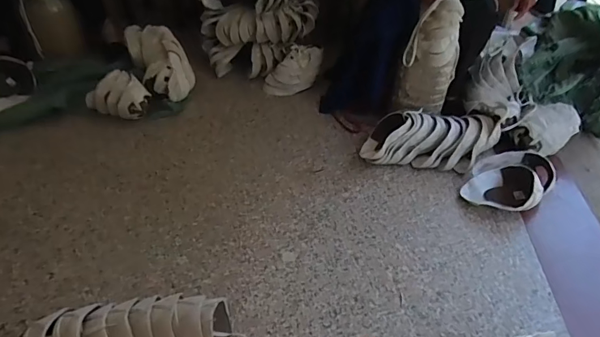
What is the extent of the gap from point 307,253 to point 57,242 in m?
0.62

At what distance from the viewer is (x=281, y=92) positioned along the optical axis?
5.325 feet

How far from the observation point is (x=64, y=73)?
1.64m

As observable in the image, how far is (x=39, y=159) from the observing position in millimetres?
1270

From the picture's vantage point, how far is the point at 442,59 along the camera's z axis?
1.29m

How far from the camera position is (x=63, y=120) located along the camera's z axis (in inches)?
55.85

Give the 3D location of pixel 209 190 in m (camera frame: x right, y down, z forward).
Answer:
(-0.262, 0.063, 1.172)

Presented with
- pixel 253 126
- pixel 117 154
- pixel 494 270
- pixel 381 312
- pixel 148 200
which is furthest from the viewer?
pixel 253 126

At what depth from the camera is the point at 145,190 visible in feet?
3.80

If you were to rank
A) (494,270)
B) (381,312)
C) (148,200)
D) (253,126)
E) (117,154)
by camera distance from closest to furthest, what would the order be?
(381,312) → (494,270) → (148,200) → (117,154) → (253,126)

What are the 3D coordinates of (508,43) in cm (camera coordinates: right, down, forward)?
(78.8, -47.4, 152.5)

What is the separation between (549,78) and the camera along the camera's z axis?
4.924 ft

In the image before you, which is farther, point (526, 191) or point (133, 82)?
point (133, 82)

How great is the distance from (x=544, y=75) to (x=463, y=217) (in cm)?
75.4

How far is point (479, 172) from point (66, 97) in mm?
1461

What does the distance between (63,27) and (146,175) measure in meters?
0.86

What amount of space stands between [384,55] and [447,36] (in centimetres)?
22.7

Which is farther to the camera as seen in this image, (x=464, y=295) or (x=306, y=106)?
(x=306, y=106)

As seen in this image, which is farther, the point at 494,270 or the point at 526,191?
the point at 526,191

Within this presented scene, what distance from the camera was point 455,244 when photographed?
1059 mm

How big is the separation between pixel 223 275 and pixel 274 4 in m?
1.15

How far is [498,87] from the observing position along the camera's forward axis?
146.4 centimetres

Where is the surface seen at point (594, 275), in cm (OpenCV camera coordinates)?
(72.1, 26.2, 98.8)
